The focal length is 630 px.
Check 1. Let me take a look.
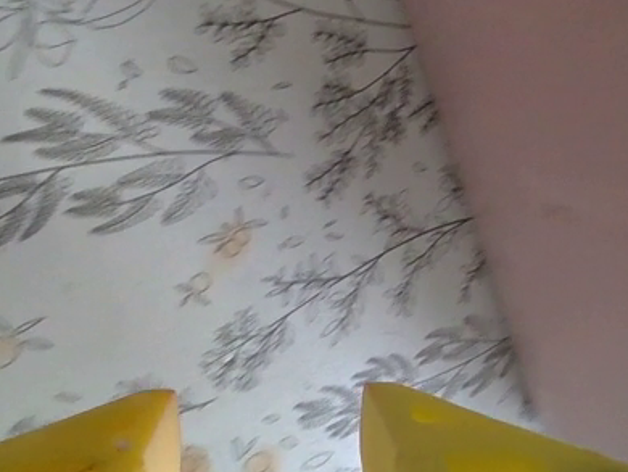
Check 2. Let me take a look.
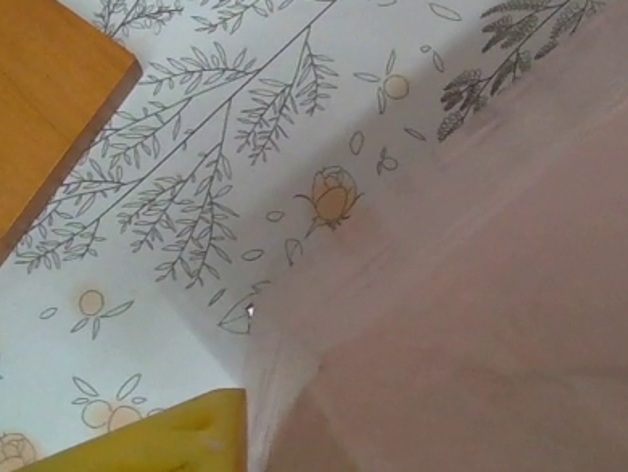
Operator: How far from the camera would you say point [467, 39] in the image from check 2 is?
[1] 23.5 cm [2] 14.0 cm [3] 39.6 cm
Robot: 1
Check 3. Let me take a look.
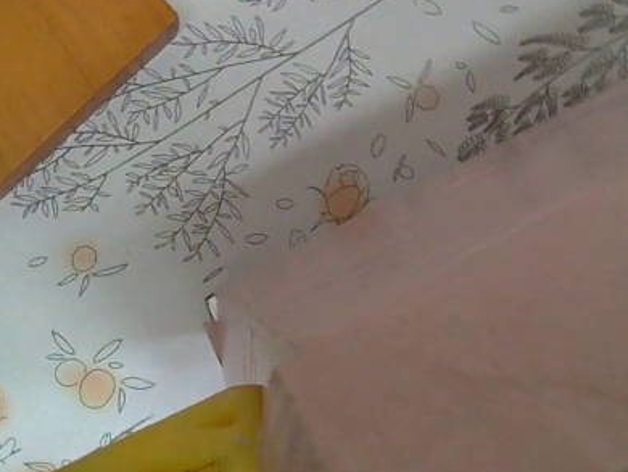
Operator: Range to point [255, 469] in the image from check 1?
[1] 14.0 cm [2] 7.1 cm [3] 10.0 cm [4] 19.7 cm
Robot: 4
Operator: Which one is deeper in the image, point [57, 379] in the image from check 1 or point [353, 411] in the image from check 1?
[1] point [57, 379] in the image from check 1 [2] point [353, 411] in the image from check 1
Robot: 2
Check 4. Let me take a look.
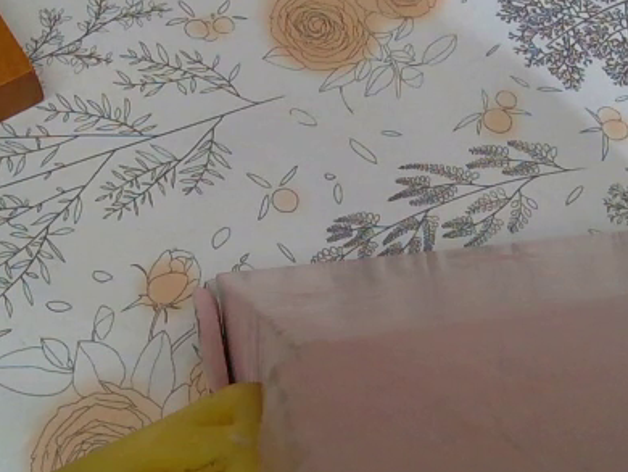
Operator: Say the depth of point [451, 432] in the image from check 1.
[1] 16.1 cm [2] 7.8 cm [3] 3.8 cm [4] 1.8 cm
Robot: 2
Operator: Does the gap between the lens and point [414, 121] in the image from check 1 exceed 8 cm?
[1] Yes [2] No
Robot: 1
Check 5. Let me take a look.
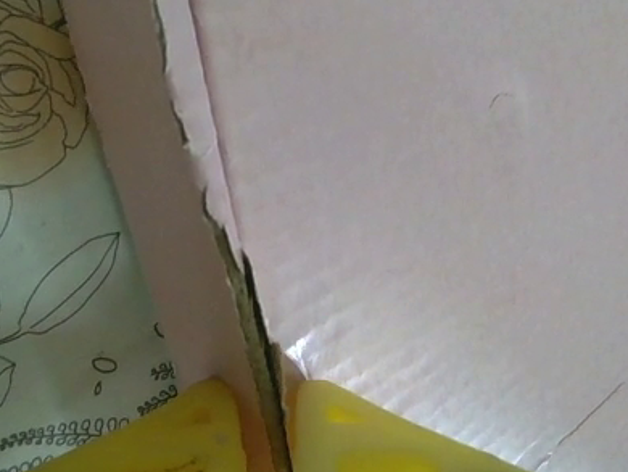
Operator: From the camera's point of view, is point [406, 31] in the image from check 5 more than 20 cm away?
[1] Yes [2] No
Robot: 2
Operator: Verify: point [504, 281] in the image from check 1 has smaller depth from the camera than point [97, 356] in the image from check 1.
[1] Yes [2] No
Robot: 2
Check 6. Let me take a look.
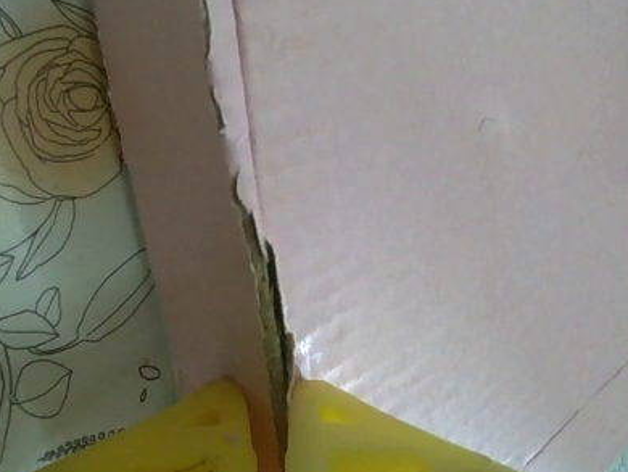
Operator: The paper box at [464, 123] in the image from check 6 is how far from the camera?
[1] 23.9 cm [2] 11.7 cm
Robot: 2
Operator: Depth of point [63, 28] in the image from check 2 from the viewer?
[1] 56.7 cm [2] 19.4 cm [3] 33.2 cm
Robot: 2
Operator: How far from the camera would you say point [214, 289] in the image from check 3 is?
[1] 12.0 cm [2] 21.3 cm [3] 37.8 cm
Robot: 2
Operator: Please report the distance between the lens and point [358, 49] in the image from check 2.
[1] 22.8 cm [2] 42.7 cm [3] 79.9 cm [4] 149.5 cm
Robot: 1
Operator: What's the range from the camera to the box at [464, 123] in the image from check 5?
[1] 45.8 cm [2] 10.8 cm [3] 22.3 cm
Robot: 2
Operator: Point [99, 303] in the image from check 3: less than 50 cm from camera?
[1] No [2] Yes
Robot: 2
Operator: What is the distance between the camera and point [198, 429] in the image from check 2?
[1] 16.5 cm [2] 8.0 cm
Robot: 2
